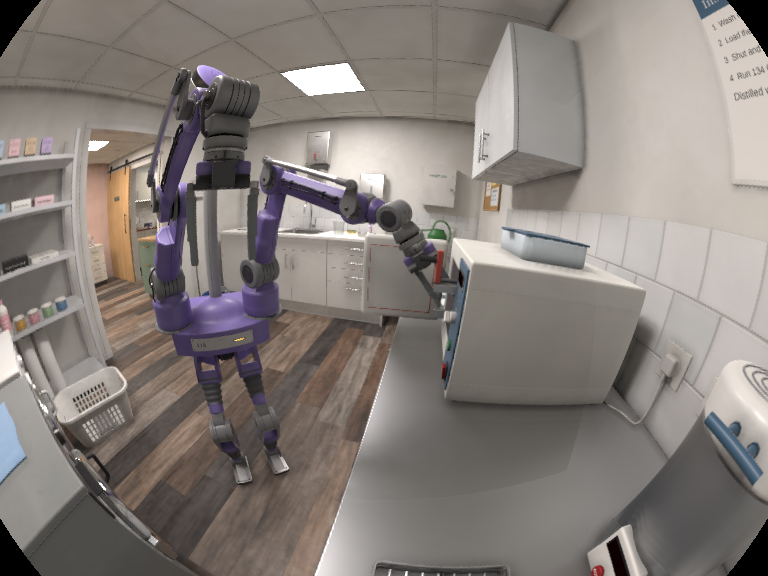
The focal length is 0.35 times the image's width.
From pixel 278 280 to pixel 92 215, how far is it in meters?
4.618

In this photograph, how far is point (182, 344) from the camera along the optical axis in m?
0.747

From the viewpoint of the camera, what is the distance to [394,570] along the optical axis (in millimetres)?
187

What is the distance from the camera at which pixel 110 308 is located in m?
2.354

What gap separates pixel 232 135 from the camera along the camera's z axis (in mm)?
288

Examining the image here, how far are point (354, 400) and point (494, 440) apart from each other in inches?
56.98

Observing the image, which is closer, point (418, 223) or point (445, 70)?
point (445, 70)

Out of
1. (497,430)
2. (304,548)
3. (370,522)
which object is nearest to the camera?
(370,522)

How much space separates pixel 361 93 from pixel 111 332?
3.651 metres

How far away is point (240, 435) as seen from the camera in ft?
4.090

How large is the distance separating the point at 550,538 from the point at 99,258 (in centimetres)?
606.2

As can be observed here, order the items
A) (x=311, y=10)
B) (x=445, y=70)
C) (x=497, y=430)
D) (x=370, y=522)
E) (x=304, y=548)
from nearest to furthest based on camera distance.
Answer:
1. (x=370, y=522)
2. (x=497, y=430)
3. (x=304, y=548)
4. (x=311, y=10)
5. (x=445, y=70)

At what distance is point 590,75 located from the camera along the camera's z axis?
55.7 centimetres

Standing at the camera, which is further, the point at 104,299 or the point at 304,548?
the point at 104,299

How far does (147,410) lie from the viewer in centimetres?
117.6

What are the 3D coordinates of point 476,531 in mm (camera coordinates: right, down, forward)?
(121, 317, 235)

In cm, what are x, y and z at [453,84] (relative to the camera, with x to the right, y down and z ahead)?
(56.5, -165.4, 170.9)

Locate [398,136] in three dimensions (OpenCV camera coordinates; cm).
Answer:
(16.8, -175.1, 278.1)

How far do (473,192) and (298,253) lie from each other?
2.063m

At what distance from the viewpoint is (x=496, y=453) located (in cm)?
37.0

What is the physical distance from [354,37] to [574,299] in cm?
179.8

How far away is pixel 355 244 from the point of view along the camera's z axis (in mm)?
2642

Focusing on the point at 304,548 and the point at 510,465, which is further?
the point at 304,548
